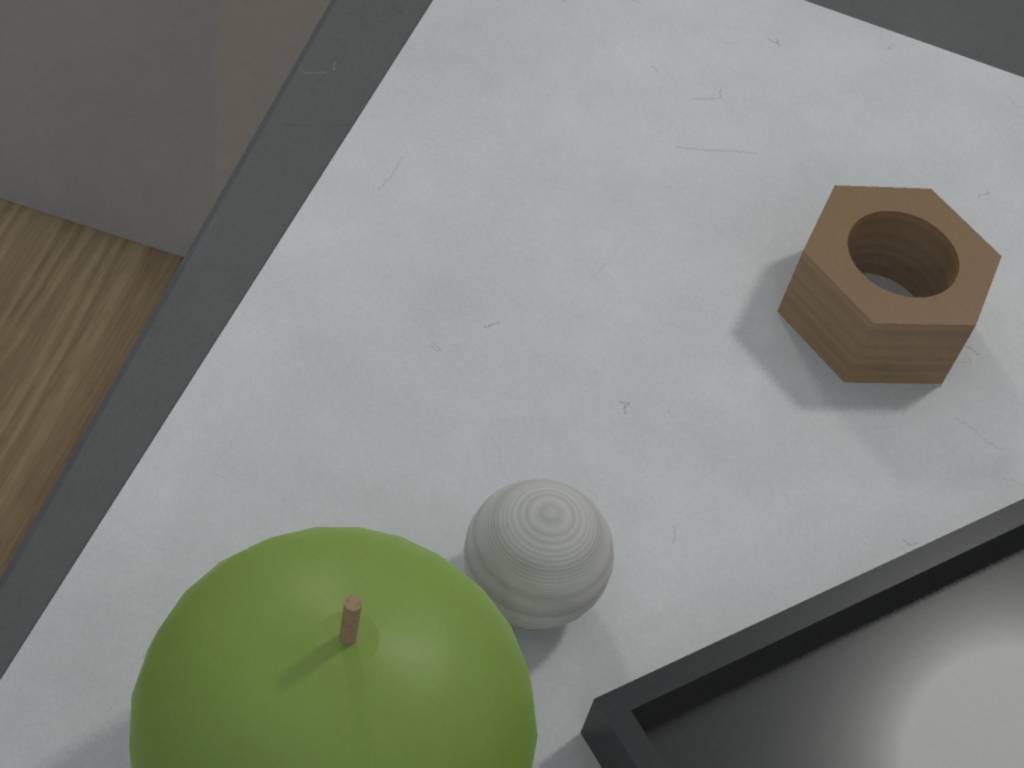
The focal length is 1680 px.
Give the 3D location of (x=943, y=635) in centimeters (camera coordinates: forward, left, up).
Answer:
(32.0, -8.2, -4.8)

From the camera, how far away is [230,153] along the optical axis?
4.869 ft

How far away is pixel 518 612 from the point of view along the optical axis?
296mm

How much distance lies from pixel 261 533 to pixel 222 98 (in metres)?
1.139

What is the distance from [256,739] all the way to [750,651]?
0.102m

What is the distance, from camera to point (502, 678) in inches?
9.82

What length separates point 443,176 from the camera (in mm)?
378

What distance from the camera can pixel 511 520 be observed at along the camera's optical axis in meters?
0.295

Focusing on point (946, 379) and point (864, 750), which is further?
point (946, 379)

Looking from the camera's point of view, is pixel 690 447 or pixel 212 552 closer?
pixel 212 552

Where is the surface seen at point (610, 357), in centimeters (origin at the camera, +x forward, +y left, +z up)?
(35.4, -2.1, 0.6)

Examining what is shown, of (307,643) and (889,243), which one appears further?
(889,243)

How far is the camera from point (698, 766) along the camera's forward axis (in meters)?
0.296

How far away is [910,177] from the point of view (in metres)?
0.400

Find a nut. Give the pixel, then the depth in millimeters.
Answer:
(901, 254), 373 millimeters

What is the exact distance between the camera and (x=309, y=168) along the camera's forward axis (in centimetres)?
37.7

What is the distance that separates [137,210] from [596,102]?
118.2cm

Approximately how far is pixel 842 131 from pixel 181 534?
0.628 feet
